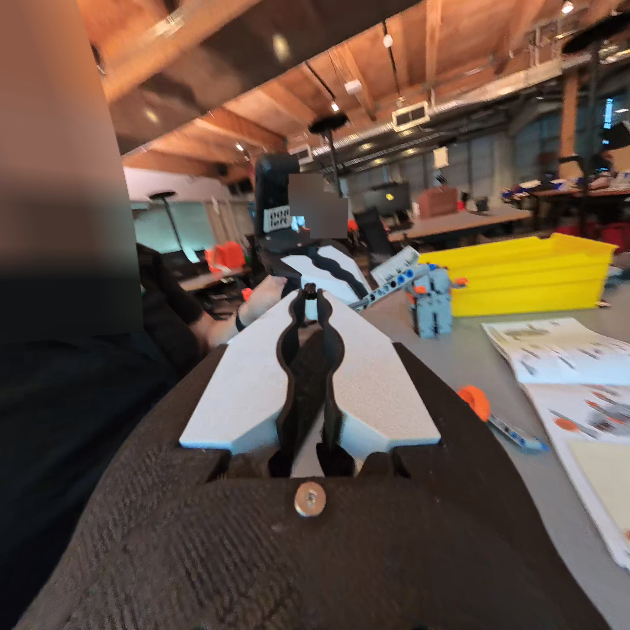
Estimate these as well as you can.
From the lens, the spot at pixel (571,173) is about 350.0 cm away.
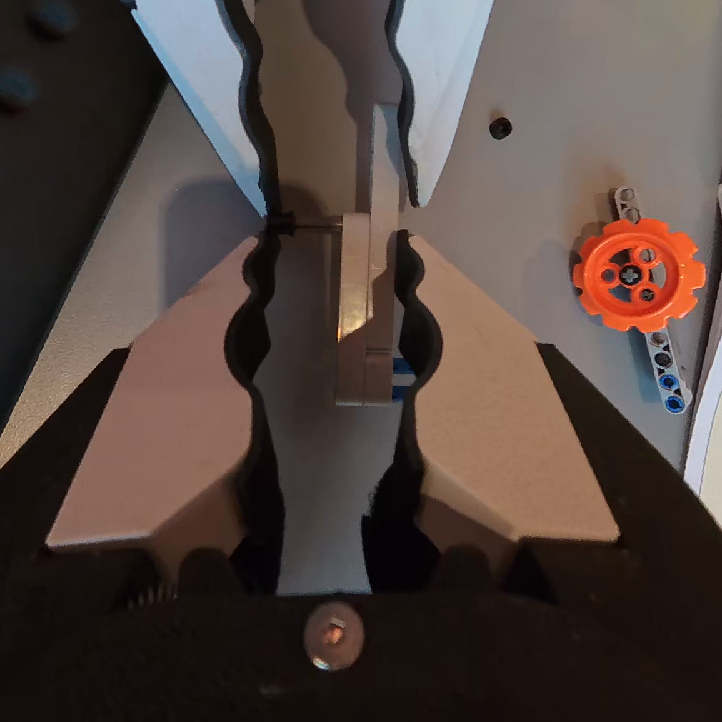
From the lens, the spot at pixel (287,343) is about 15.4 cm away.
